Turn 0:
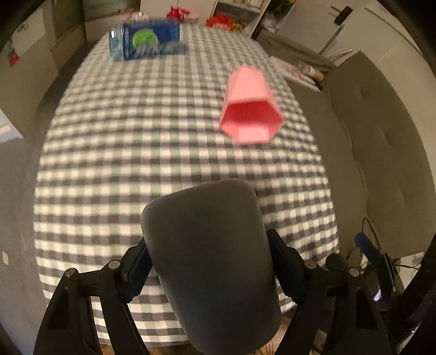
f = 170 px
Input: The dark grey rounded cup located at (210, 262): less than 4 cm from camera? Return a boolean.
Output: False
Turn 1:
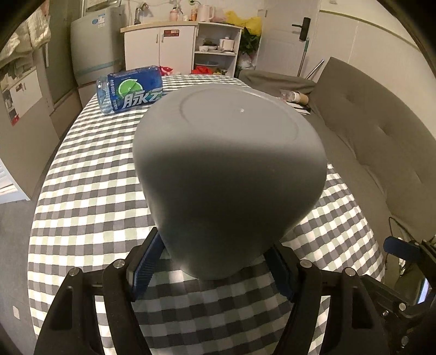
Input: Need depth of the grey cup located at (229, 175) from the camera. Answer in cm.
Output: 3.9 cm
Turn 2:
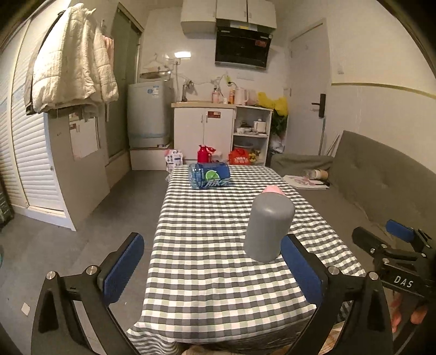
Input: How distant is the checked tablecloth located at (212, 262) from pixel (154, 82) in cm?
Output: 191.0 cm
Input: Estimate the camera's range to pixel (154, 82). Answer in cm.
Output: 152.7 cm
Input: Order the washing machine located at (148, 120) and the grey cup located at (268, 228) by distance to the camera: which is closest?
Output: The grey cup
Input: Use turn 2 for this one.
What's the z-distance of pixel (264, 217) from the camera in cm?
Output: 22.6 cm
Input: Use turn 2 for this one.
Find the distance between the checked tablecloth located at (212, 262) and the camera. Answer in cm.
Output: 25.2 cm
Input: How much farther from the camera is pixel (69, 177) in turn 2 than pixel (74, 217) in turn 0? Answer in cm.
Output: 72.0 cm
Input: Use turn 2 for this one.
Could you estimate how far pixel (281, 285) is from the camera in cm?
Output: 20.7 cm
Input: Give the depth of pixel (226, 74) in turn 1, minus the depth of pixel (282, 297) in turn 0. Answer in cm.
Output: 156.9 cm
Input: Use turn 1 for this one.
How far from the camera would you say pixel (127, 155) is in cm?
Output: 17.1 cm
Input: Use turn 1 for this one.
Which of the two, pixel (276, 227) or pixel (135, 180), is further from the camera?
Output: Pixel (135, 180)
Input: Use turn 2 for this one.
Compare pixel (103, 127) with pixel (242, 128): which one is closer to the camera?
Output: Pixel (103, 127)
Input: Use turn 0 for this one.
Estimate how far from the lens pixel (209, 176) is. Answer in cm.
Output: 16.9 cm
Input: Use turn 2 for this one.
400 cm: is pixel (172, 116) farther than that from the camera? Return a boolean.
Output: False
